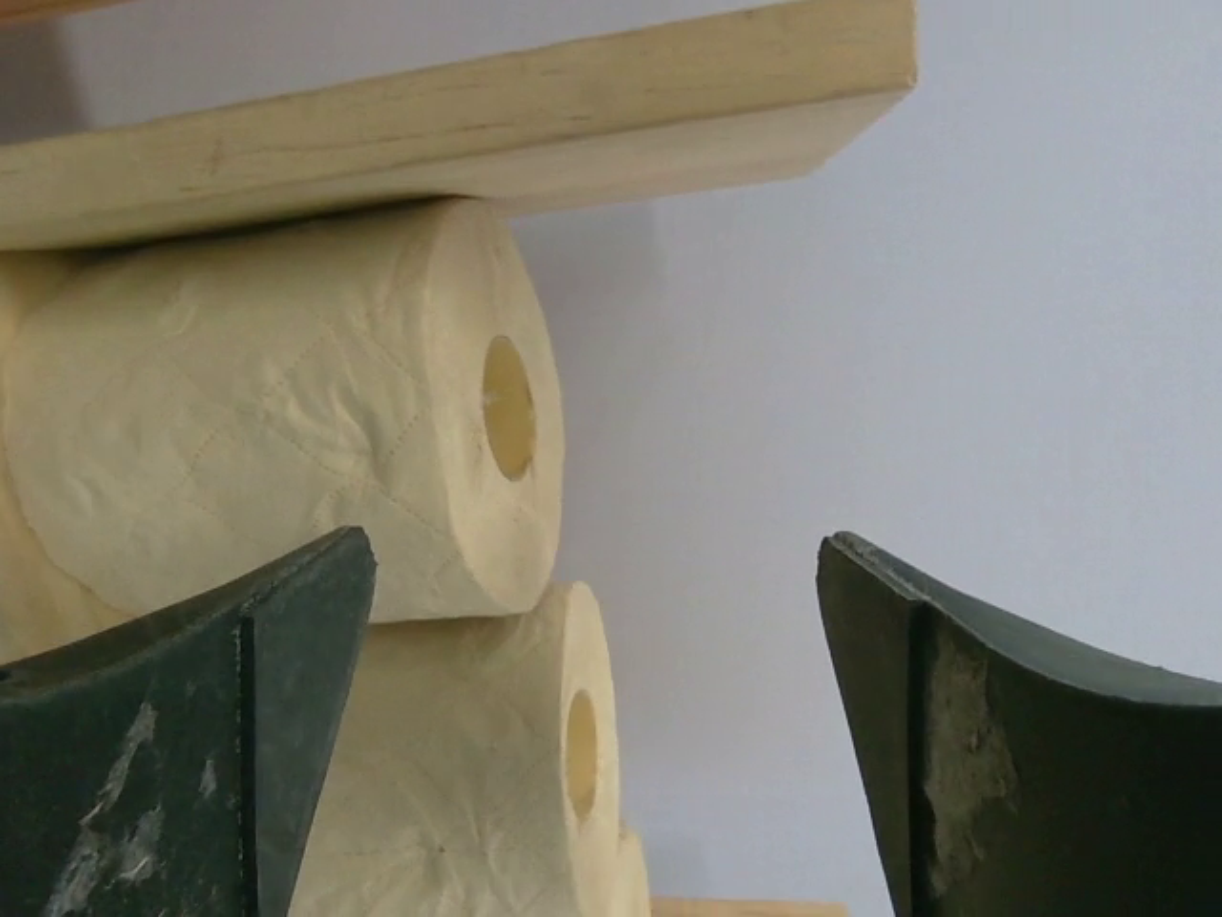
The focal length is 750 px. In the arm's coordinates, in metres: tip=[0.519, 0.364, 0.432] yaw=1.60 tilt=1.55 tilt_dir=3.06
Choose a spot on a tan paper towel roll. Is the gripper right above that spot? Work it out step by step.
Tan paper towel roll: pixel (226, 400)
Spot straight below the gripper: (23, 588)
Error right in the image ≈ -0.015 m (measured in the arm's xy plane; from this camera angle, the point appears right of the landing spot)
Error up in the image ≈ 0.036 m
Image right, in the arm's axes = (cos(yaw), sin(yaw)) = (cos(1.60), sin(1.60)) = (-0.029, 1.000)
Image up, in the arm's axes = (-sin(yaw), cos(yaw)) = (-1.000, -0.029)
Move = error right × image right + error up × image up = -0.015 × (-0.029, 1.000) + 0.036 × (-1.000, -0.029) = (-0.036, -0.016) m
Target = tip + move = (0.519, 0.364) + (-0.036, -0.016) = (0.483, 0.348) m
Distance to move = √((-0.036)² + (-0.016)²) = 0.039 m
Lined up (within 0.02 m)? 0.039 ≥ 0.02, so no
